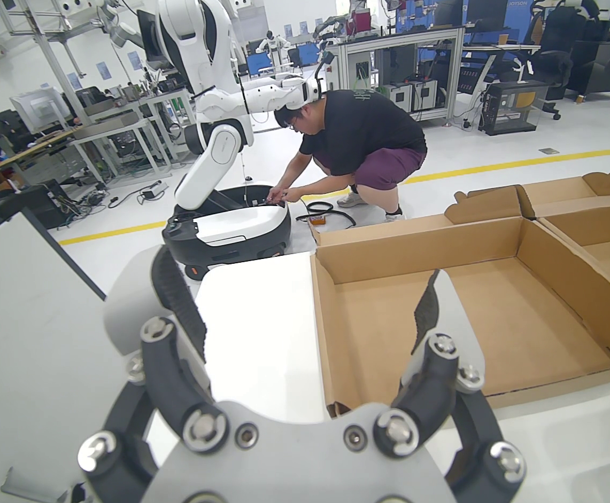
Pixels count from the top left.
**Question:** What's nearer the camera in this picture, the surface at (x=442, y=44) or the surface at (x=84, y=92)?
A. the surface at (x=442, y=44) B. the surface at (x=84, y=92)
**Answer:** A. the surface at (x=442, y=44)

**Question:** When you look at this photo, can you tell me which of the two, the surface at (x=210, y=132) or the surface at (x=252, y=101), is positioned farther away from the camera that took it?
A. the surface at (x=210, y=132) B. the surface at (x=252, y=101)
**Answer:** A. the surface at (x=210, y=132)

**Question:** I need to know: is the surface at (x=311, y=8) nearer the camera than the surface at (x=158, y=177) is?
A. No B. Yes
**Answer:** A. No

